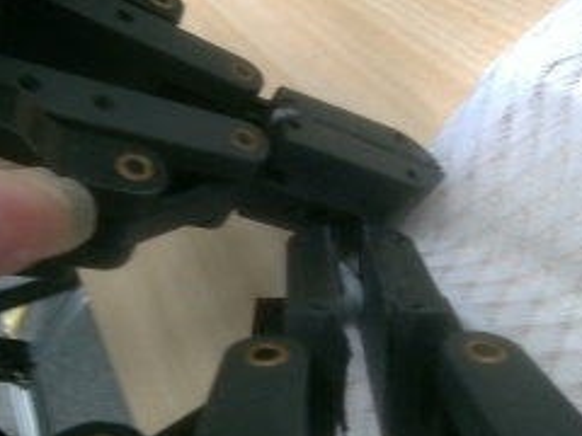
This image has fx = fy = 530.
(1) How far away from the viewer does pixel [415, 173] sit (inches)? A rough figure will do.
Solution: Roughly 4 in.
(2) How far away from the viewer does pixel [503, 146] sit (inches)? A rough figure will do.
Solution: Roughly 4 in.
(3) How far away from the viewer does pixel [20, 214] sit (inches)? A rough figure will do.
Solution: Roughly 3 in.
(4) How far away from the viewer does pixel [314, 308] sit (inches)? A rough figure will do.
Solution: Roughly 3 in.
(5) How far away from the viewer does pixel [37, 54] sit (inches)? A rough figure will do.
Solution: Roughly 4 in.
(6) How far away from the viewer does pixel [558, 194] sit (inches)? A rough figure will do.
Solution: Roughly 4 in.
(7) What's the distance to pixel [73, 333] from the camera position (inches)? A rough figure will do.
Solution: Roughly 51 in.
